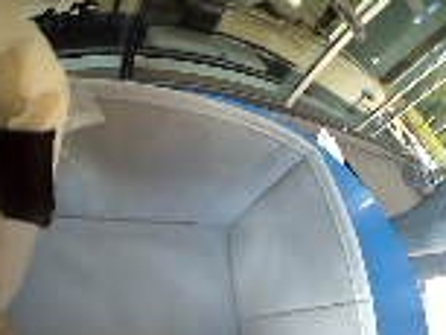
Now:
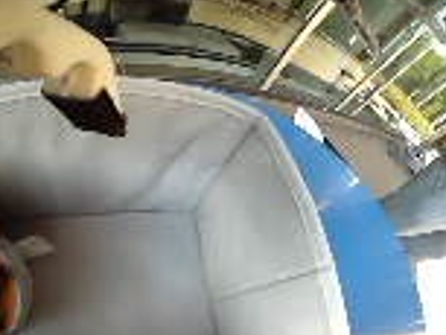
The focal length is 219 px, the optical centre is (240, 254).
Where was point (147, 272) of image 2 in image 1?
[175, 284]
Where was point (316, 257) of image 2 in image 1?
[355, 289]
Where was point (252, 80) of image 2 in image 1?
[276, 95]
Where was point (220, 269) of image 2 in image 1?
[249, 288]
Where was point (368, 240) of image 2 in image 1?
[385, 266]
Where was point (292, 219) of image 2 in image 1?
[333, 248]
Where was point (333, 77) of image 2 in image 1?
[355, 98]
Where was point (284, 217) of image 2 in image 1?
[325, 247]
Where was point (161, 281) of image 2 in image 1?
[189, 294]
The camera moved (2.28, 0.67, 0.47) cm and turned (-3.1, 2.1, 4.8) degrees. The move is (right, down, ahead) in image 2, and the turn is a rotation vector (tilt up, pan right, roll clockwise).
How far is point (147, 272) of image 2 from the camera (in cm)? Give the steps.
In image 1: (175, 284)
Lens distortion: too large to triangulate
Estimated depth ≈ 21.2 cm
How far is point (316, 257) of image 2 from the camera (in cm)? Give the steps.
In image 1: (355, 289)
Lens distortion: too large to triangulate
Estimated depth ≈ 12.0 cm
